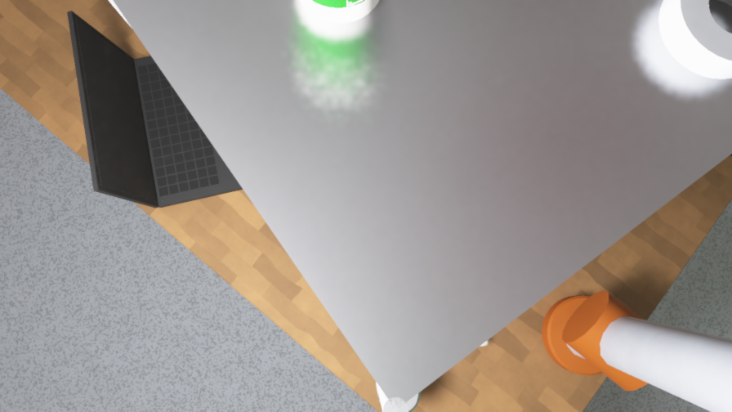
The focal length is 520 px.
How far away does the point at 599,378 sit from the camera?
93.1cm

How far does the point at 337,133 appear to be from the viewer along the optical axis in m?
0.270

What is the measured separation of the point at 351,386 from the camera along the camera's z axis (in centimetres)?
92.1

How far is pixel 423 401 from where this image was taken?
0.919 meters

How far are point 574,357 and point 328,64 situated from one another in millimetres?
808

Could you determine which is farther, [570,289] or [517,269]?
[570,289]

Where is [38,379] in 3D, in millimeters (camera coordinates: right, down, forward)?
(-1121, 595, 1776)

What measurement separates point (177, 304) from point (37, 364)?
51.1 cm

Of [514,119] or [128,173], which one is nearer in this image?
[514,119]

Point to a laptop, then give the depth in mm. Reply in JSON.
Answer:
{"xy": [140, 128], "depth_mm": 965}

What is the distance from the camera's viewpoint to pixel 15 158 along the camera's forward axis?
1.909 meters

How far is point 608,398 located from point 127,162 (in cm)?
171.3

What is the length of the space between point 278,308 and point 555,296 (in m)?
0.510

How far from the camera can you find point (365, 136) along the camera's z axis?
270mm

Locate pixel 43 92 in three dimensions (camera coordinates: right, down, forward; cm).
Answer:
(-62.6, -22.0, 100.7)

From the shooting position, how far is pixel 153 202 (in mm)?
945

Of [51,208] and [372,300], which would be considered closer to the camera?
[372,300]

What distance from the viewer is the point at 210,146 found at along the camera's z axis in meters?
0.981
